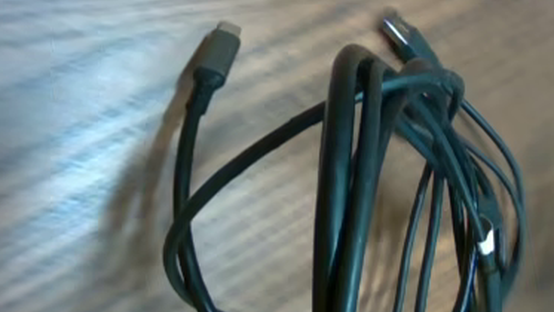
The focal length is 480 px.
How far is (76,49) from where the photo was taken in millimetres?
163

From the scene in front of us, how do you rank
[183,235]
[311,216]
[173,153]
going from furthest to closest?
[311,216] > [173,153] > [183,235]

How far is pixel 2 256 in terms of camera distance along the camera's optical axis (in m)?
0.150

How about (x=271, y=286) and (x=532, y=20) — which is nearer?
(x=271, y=286)

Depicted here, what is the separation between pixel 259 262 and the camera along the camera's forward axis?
0.186 metres

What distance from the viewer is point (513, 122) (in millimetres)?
264

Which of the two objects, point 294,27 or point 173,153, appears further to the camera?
point 294,27

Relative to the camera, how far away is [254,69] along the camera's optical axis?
7.52 inches

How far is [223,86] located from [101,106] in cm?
4.3

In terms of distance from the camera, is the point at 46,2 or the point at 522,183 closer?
the point at 46,2

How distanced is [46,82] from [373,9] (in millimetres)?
138

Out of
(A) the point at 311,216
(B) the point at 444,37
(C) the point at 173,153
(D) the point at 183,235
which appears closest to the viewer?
(D) the point at 183,235

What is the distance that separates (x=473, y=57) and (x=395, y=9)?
0.186ft

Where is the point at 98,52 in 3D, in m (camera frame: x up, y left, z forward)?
(0.033, 0.057, 0.165)

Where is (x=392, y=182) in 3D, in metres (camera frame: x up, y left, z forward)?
(-0.012, -0.054, 0.220)

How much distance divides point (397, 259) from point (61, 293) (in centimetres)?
13.7

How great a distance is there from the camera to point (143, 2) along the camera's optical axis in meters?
0.173

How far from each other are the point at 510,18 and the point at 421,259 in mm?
151

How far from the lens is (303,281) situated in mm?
195

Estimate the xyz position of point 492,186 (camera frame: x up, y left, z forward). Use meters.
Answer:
(-0.017, -0.118, 0.253)

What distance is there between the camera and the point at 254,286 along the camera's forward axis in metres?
0.185

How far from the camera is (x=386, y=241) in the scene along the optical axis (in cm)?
21.6

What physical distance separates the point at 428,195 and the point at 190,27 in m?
0.134
